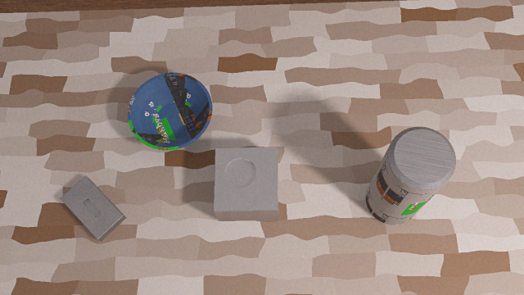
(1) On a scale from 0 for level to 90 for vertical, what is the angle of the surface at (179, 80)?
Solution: around 55°
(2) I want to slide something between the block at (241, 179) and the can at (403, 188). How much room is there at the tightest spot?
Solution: around 8.8 centimetres
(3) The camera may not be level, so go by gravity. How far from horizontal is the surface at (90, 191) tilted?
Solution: around 0°
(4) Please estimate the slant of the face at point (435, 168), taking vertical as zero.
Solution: around 90°
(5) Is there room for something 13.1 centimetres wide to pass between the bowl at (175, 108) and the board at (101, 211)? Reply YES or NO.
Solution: NO
